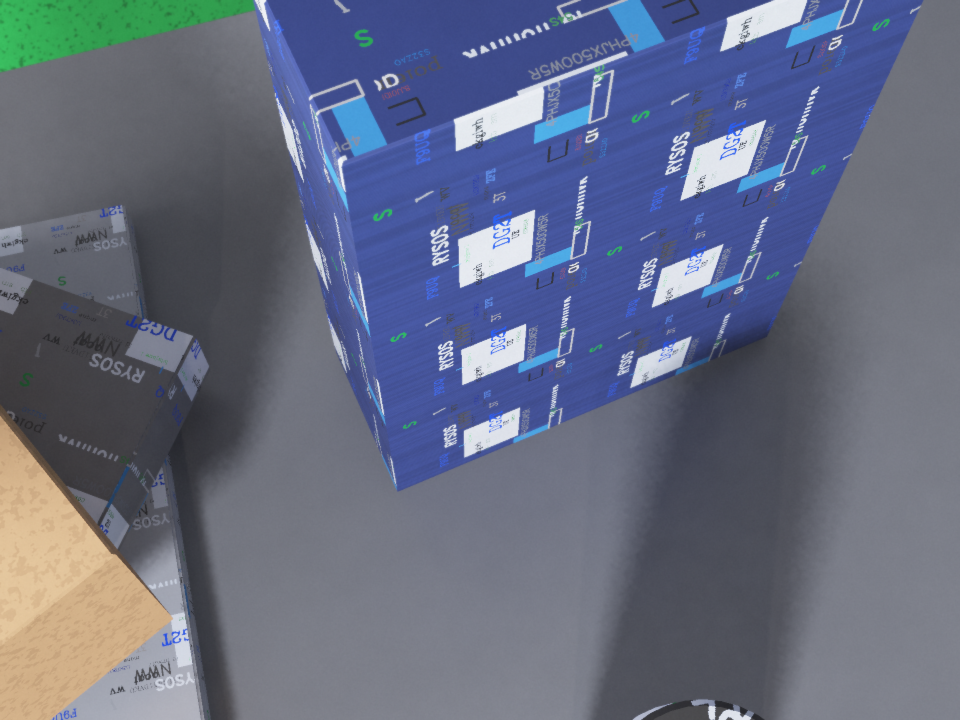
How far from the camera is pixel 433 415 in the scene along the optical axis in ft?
1.480

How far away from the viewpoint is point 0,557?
36.8 centimetres

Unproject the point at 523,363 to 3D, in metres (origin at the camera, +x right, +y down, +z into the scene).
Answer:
(0.014, 0.001, 0.445)

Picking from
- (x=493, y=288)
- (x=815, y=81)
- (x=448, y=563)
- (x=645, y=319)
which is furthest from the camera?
(x=448, y=563)

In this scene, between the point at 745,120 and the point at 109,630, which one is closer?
the point at 745,120

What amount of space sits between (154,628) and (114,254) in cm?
16.5

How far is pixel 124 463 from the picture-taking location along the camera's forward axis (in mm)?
462

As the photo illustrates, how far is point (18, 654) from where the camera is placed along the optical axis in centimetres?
37.1

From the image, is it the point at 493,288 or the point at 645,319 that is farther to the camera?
the point at 645,319

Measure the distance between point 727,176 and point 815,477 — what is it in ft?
0.543

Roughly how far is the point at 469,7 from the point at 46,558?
189 millimetres

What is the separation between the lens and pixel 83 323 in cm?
48.4

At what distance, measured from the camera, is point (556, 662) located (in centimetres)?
47.8

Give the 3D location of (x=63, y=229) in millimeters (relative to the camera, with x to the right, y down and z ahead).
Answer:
(-166, -52, 533)

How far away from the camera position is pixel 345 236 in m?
0.341

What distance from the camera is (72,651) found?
39.8 cm

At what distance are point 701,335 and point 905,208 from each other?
124 mm

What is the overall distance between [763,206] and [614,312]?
5.9 cm

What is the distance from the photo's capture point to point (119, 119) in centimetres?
57.3

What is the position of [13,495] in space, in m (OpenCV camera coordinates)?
(-0.131, 0.038, 0.376)

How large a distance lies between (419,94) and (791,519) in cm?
26.5

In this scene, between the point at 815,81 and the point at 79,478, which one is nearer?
the point at 815,81

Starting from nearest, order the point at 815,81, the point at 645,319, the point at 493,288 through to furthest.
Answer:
the point at 815,81 → the point at 493,288 → the point at 645,319
